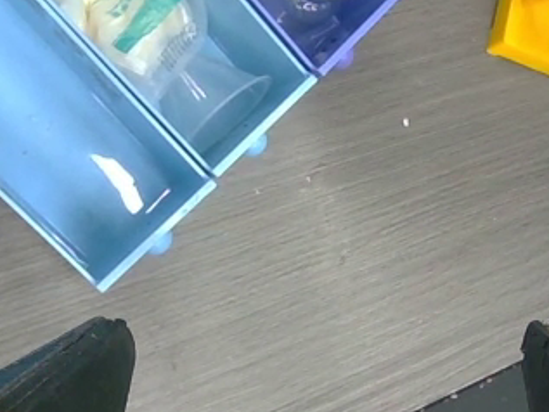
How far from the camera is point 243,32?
1.201 feet

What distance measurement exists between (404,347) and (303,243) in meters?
0.102

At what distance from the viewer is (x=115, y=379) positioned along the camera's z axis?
139mm

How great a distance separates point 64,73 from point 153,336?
154 mm

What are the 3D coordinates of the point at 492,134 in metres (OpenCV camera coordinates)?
(0.156, -0.051, 0.477)

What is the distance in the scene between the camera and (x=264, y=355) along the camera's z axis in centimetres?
42.0

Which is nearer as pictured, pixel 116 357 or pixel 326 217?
pixel 116 357

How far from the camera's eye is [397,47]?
1.493ft

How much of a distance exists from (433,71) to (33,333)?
30.1 cm

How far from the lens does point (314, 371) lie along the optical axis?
430mm

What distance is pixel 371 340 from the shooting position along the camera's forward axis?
0.443 m

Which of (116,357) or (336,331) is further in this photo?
(336,331)

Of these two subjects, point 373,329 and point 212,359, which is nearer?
point 212,359

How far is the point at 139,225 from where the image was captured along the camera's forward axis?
38.2 centimetres

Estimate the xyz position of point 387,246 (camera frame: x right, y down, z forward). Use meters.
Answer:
(0.075, 0.027, 0.448)

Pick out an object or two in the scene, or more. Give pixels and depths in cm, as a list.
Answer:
- purple bin [357, 28]: 35.8 cm

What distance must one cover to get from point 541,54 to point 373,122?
0.454 ft

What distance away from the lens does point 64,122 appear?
15.15 inches
